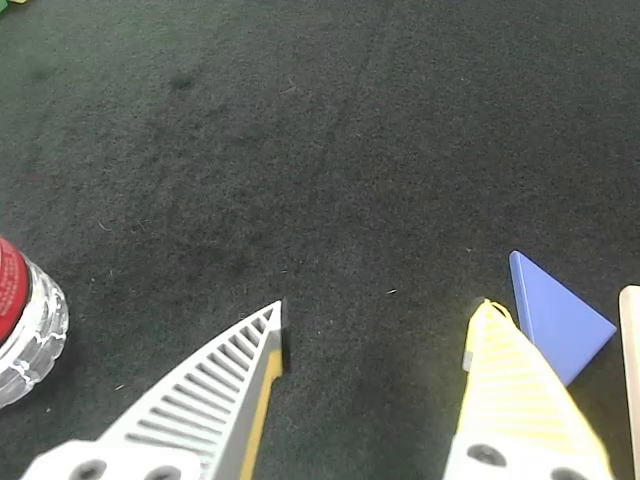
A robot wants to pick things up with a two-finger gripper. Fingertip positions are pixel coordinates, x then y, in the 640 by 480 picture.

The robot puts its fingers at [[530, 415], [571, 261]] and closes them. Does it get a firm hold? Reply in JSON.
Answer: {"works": true}

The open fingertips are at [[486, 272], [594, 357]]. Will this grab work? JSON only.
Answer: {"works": false, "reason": "slips"}

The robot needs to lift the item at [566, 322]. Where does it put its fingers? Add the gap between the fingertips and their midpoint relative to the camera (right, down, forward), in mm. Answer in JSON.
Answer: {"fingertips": [[495, 349], [576, 279]], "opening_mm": 50, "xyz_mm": [88, 29, 183]}

